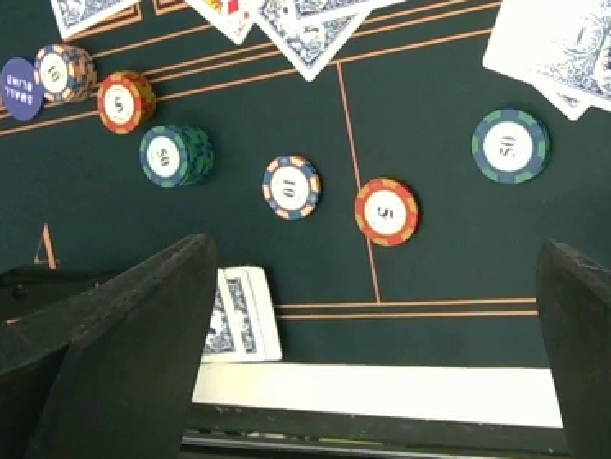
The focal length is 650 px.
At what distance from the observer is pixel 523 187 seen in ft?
1.115

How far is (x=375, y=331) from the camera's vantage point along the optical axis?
0.410 meters

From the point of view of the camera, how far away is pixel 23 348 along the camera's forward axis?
0.088 meters

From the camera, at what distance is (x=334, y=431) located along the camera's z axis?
45.2 cm

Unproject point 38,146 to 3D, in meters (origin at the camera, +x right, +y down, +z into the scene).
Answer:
(-0.208, -0.066, 0.530)

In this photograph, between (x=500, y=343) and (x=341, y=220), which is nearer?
(x=500, y=343)

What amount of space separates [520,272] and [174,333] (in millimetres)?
268

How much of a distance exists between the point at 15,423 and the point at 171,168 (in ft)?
1.190

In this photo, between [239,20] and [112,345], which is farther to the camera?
[239,20]

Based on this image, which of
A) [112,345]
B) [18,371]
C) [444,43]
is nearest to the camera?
[18,371]

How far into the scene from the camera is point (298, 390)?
452mm

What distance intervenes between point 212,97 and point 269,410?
222mm

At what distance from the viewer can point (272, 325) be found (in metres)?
0.437

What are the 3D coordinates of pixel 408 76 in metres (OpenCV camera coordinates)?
(0.059, -0.087, 0.359)

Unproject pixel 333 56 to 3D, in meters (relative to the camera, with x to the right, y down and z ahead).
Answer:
(0.017, -0.103, 0.381)

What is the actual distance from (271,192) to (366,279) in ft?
0.268

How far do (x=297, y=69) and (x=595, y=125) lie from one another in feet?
0.591

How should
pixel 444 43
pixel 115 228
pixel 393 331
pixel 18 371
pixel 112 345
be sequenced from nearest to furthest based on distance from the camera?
pixel 18 371
pixel 112 345
pixel 444 43
pixel 393 331
pixel 115 228

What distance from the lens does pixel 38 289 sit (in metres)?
0.417

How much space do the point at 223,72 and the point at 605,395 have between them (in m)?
0.363

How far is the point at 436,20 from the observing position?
0.343 m

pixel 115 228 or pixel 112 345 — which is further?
pixel 115 228

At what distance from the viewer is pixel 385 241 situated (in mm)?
383
